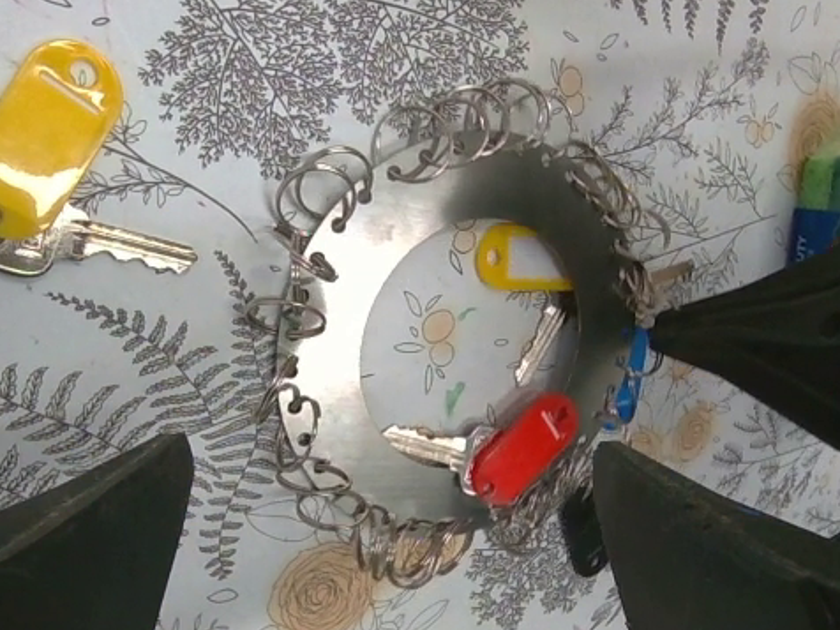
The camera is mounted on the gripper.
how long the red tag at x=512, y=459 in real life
0.049 metres.

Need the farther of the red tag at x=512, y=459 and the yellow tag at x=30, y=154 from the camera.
The red tag.

